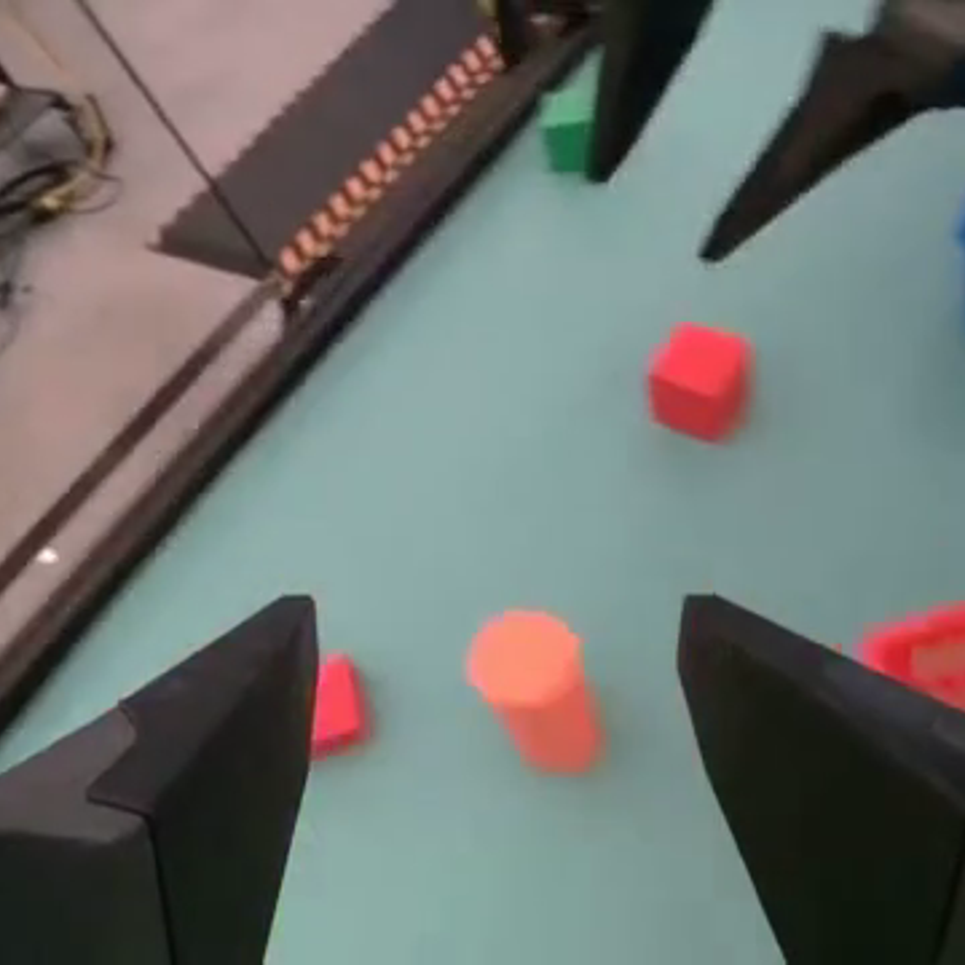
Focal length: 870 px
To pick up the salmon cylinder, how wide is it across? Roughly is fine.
0.03 meters
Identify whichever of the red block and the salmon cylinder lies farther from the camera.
The red block
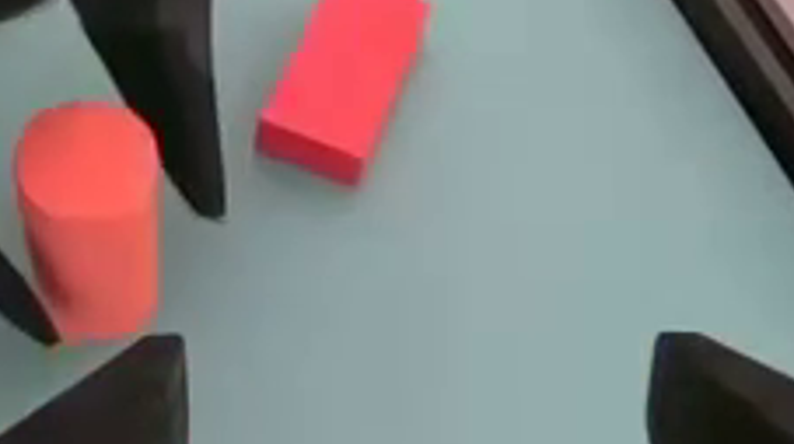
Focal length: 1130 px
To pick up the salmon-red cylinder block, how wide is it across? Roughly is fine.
0.03 meters
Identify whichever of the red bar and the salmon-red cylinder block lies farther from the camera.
The red bar
